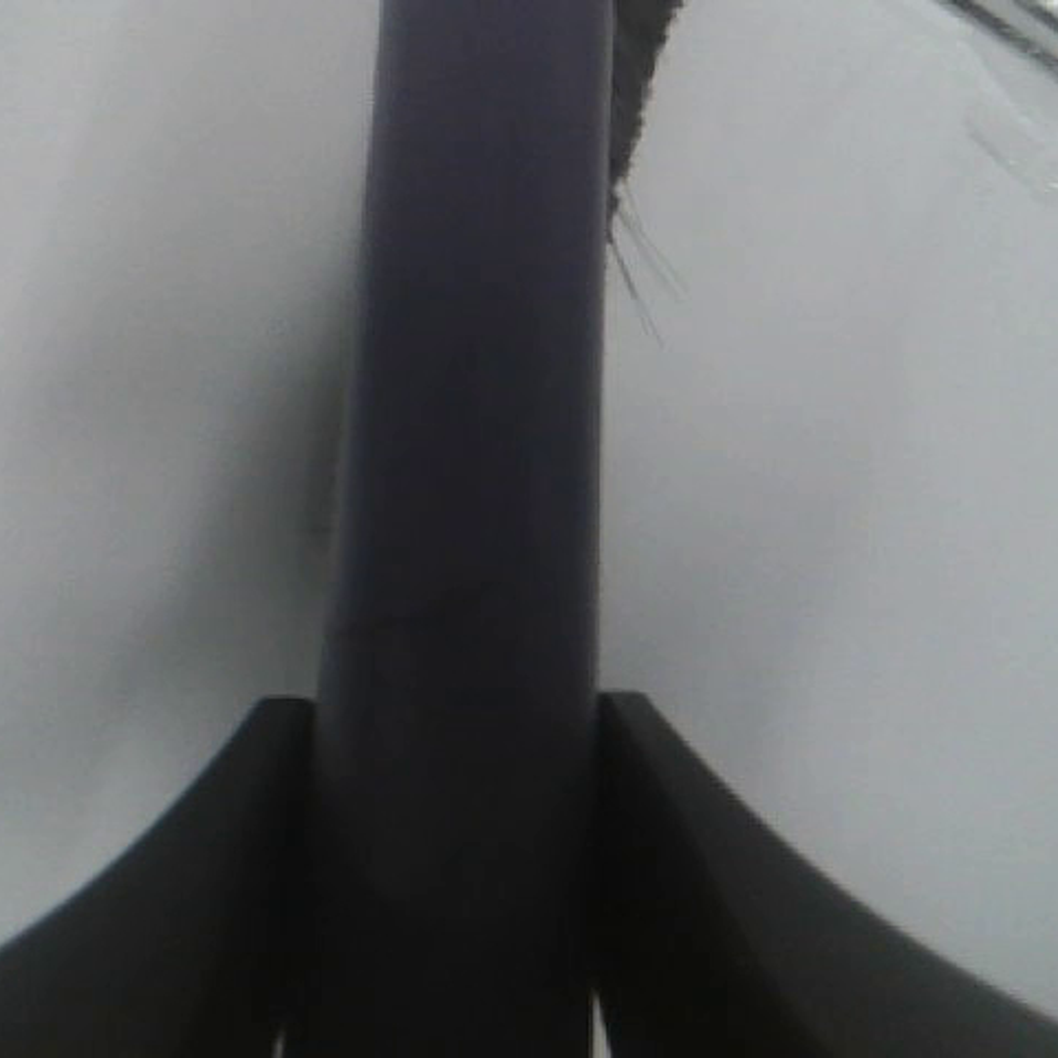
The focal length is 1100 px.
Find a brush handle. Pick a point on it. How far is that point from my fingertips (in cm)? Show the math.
Where the fingertips would meet: at (448, 777), depth ≈ 12.0 cm
Brush handle: at (457, 693), depth ≈ 9.8 cm
Forward = object depth − fingertip depth = 9.8 − 12.0 = -2.2 cm
Right of the fingertips ≈ 0.1 cm
Down from the fingertips ≈ -1.3 cm
Distance = √(forward² + right² + down²) = √((-2.2)² + 0.1² + (-1.3)²) = 2.6 cm
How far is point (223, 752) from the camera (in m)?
0.101
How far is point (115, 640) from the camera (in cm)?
18.3
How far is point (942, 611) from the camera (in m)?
0.242
